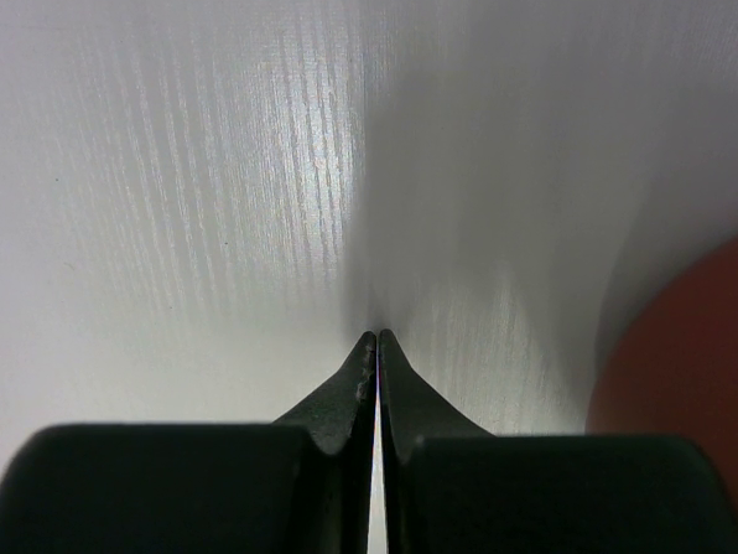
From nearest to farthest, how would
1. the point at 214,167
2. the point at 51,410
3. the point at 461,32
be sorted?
the point at 461,32
the point at 214,167
the point at 51,410

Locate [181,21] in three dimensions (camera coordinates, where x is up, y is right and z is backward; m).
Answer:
(0.057, -0.042, -0.109)

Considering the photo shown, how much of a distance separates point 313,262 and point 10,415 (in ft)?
0.458

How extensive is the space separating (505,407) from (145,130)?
0.131 meters

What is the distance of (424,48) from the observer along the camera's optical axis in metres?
0.106

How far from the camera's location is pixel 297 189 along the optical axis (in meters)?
0.125

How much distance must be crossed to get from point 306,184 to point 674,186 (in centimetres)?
9.0

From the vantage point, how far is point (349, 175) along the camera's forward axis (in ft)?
0.400

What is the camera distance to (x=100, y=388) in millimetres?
170

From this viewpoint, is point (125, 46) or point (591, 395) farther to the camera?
point (591, 395)

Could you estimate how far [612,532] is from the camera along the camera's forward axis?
0.029m

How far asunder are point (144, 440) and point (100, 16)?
113mm

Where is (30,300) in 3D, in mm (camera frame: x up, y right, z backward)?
(-7, -107, -153)

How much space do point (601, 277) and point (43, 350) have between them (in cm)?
17.7

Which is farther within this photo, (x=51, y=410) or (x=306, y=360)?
(x=51, y=410)

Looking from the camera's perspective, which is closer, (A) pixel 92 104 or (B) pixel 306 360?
(A) pixel 92 104

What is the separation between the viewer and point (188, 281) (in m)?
0.143

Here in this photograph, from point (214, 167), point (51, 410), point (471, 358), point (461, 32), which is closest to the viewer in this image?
point (461, 32)

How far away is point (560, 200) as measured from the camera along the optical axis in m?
0.119

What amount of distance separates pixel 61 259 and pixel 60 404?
64mm

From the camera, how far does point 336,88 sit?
0.112m

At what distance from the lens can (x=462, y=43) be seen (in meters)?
0.105

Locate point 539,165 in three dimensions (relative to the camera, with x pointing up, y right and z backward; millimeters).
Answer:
(27, 41, -116)
